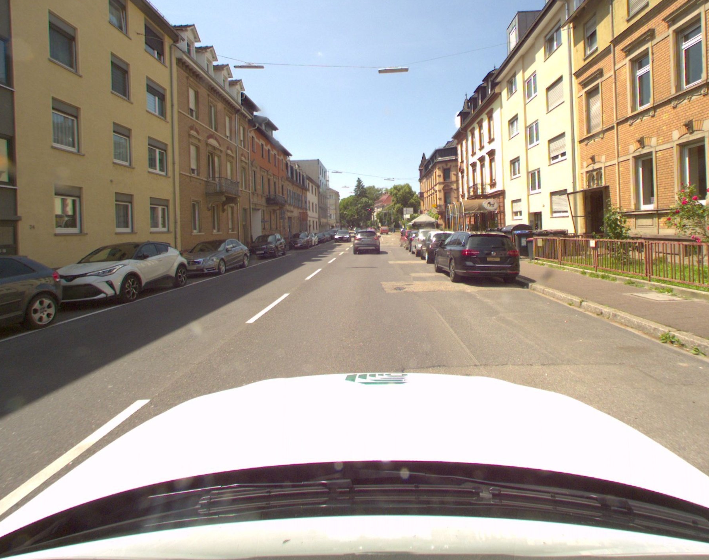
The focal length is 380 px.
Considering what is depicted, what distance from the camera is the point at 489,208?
2748 centimetres

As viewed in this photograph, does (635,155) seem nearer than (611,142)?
Yes

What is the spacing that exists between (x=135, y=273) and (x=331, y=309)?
18.8 feet

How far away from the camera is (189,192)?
2137cm

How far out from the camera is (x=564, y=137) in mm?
17482

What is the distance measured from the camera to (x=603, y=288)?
8564 millimetres

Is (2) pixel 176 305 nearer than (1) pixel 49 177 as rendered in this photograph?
Yes

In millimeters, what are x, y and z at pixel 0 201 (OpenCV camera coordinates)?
(-9720, -2169, 10806)

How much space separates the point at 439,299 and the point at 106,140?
14.2 metres

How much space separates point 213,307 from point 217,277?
22.5ft

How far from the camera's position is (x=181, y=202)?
2054 cm

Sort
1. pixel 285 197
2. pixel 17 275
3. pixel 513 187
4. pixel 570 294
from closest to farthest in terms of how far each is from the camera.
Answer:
pixel 17 275, pixel 570 294, pixel 513 187, pixel 285 197

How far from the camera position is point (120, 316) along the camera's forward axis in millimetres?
8028

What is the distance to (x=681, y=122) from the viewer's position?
10234mm

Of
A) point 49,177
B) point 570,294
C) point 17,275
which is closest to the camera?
point 17,275

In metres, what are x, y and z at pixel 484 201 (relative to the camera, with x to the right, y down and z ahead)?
(10.02, -5.97, 28.50)

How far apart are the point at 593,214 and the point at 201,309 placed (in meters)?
15.8

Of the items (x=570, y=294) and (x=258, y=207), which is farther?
(x=258, y=207)

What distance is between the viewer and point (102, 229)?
14.8 metres

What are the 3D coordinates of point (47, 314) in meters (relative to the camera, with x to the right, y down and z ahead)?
(-5.71, 0.58, 7.58)

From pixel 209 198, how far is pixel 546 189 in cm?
1969

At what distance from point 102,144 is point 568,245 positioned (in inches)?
670

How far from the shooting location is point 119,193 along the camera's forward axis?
1570 cm
